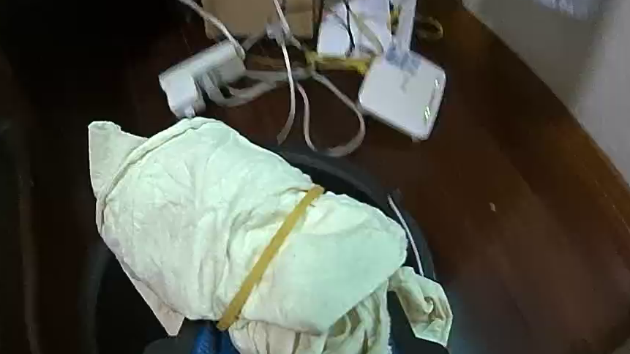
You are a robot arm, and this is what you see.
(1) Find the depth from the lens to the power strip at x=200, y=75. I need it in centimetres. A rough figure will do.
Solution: Around 66 cm
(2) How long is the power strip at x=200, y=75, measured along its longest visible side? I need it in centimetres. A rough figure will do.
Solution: Around 13 cm
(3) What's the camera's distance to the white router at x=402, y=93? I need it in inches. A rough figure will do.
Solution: Around 25 in
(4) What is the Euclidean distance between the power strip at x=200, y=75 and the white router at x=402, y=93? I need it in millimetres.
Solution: Around 303 mm
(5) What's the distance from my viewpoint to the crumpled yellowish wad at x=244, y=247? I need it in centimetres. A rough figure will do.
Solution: Around 9 cm
